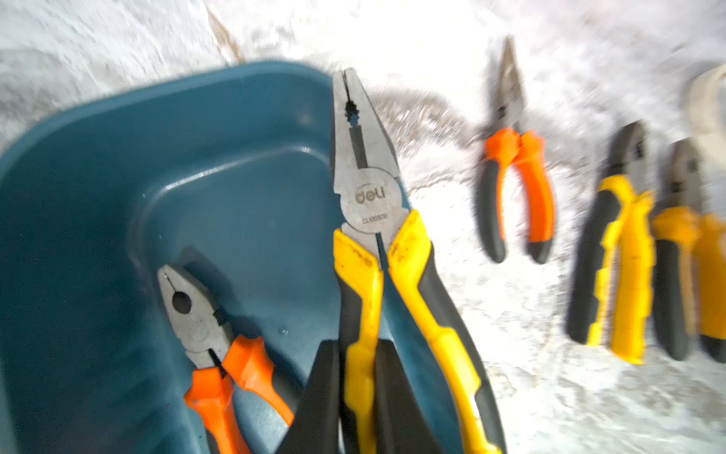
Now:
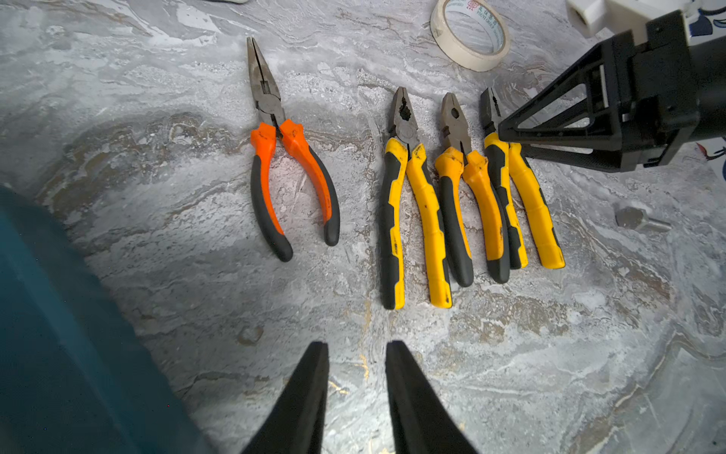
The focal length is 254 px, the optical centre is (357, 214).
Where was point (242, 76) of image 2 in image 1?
[485, 72]
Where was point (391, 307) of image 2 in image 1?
[582, 341]
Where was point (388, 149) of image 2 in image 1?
[610, 185]
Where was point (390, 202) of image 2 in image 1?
[604, 243]
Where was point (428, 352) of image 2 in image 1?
[592, 392]
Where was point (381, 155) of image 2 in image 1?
[594, 187]
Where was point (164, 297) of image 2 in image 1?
hidden
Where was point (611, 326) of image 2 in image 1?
out of view
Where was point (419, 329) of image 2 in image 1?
[589, 368]
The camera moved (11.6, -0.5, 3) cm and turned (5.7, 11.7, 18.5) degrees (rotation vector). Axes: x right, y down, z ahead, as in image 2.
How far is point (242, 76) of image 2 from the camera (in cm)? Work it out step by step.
Same point in image 1: (485, 72)
Lens distortion: small, but non-square pixels can throw off triangulation
Estimated depth ≈ 20.3 cm
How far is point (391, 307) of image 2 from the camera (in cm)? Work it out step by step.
Same point in image 1: (582, 341)
Lens distortion: small
With the camera's turn undone = (582, 341) rotated by (-5.7, -11.7, -18.5) degrees = (537, 288)
Disparity in x = 537 − 391 = 146 px
Pixels from centre = 537 − 357 = 180 px
Depth = (focal length × move right − pixels from centre × move ahead) / disparity = (254 × 11.6 − 180 × 3) / 146 = (2946.4 − 540) / 146 = 2406.4 / 146 = 16.5 cm
